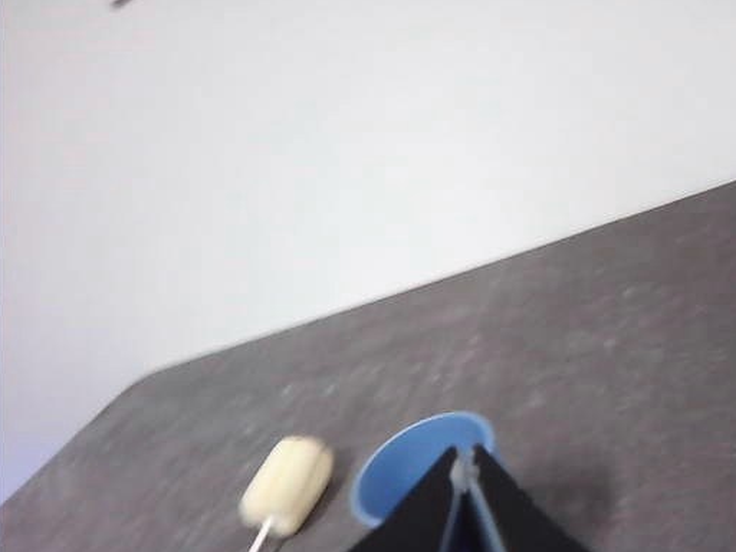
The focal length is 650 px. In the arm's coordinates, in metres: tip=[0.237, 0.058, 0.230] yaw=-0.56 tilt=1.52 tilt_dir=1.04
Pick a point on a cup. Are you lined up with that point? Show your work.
Cup: pixel (411, 463)
Where the gripper would land, going straight down: below the picture
Gap right in the picture ≈ -0.082 m
Gap up in the picture ≈ 0.204 m
Picture right, in the arm's axes = (cos(yaw), sin(yaw)) = (cos(-0.56), sin(-0.56)) = (0.847, -0.531)
Picture up, in the arm's axes = (-sin(yaw), cos(yaw)) = (0.531, 0.847)
Move = gap right * picture right + gap up * picture up = -0.082 * (0.847, -0.531) + 0.204 * (0.531, 0.847) = (0.039, 0.216) m
Goal = tip + move = (0.237, 0.058) + (0.039, 0.216) = (0.276, 0.274) m
Distance to move = sqrt(0.039^2 + 0.216^2) = 0.219 m
Lined up (within 0.02 m)? 0.219 >= 0.02, so no
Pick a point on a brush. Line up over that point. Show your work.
Brush: pixel (286, 488)
Where the gripper would land, going straight down: below the picture
Gap right in the picture ≈ -0.218 m
Gap up in the picture ≈ 0.303 m
Picture right, in the arm's axes = (cos(yaw), sin(yaw)) = (cos(-0.56), sin(-0.56)) = (0.847, -0.531)
Picture up, in the arm's axes = (-sin(yaw), cos(yaw)) = (0.531, 0.847)
Move = gap right * picture right + gap up * picture up = -0.218 * (0.847, -0.531) + 0.303 * (0.531, 0.847) = (-0.024, 0.372) m
Goal = tip + move = (0.237, 0.058) + (-0.024, 0.372) = (0.213, 0.430) m
Distance to move = sqrt((-0.024)^2 + 0.372^2) = 0.373 m
Lined up before the move (within 0.02 m)? 0.373 >= 0.02, so no
